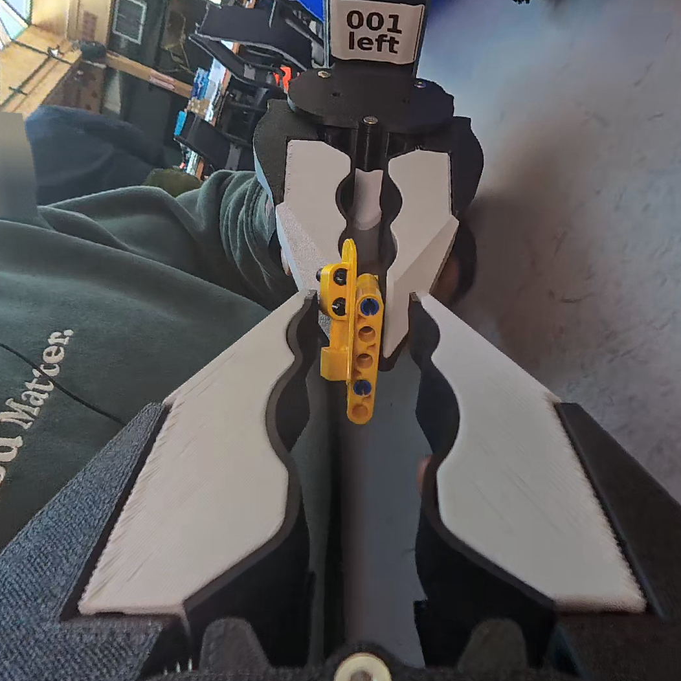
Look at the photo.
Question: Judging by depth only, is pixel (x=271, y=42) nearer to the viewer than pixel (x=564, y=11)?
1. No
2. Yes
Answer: 1

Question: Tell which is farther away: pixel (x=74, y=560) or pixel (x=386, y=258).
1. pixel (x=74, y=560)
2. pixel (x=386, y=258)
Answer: 2

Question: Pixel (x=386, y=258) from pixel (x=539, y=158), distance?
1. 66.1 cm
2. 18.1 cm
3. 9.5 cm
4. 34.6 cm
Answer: 3

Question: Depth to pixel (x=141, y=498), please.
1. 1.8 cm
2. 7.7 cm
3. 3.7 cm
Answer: 2

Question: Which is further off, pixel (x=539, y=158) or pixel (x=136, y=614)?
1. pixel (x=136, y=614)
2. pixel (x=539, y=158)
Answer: 2

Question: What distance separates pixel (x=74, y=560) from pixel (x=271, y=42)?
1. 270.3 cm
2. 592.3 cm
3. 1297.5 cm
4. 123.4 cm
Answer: 1

